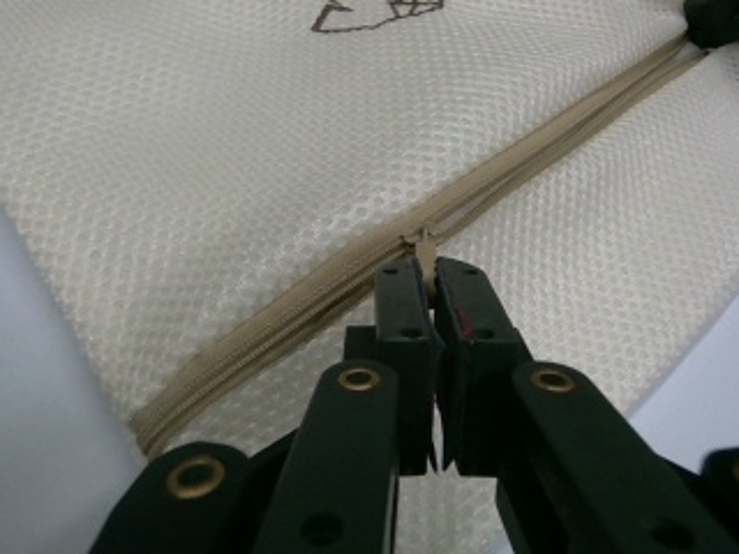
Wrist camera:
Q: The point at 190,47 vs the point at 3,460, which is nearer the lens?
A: The point at 3,460
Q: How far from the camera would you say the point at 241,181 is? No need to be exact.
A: Around 144 millimeters
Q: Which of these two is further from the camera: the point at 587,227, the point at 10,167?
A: The point at 587,227
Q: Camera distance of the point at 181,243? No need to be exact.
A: Around 127 millimeters
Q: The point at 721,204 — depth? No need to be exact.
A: Around 176 millimeters
